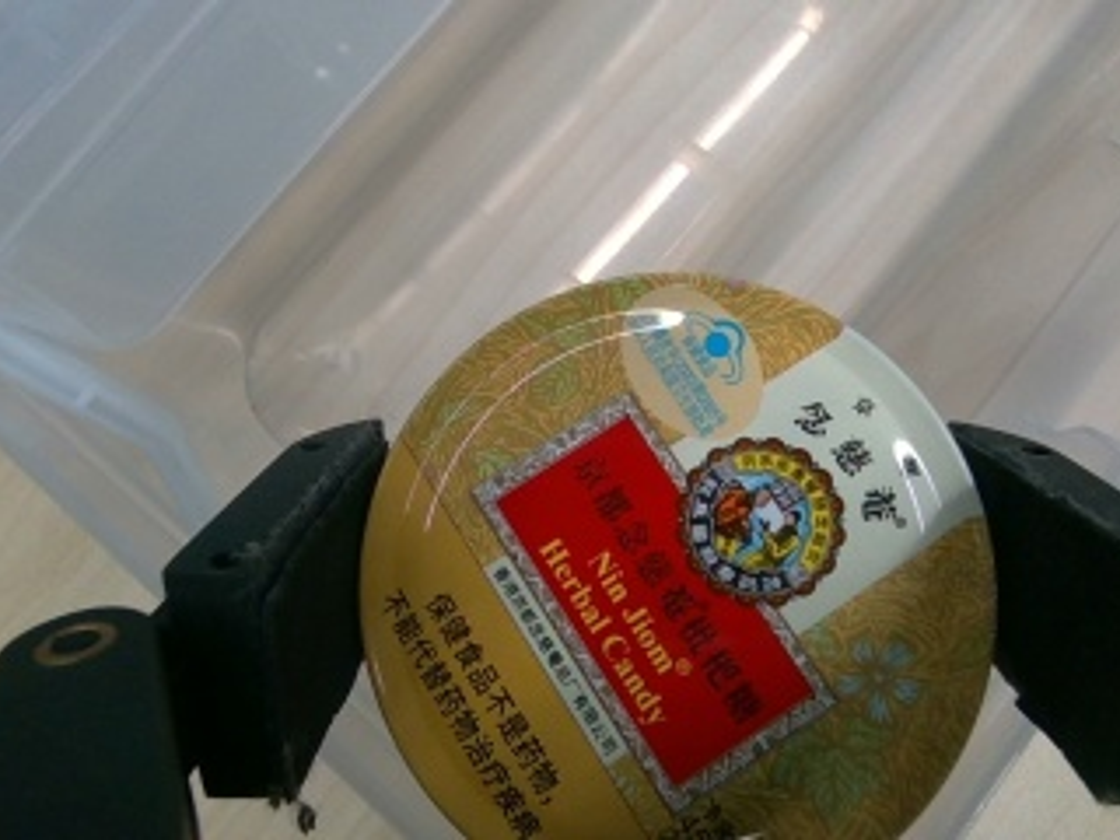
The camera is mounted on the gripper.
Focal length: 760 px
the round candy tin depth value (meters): 0.078
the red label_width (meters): 0.014
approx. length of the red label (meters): 0.034
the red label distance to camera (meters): 0.077
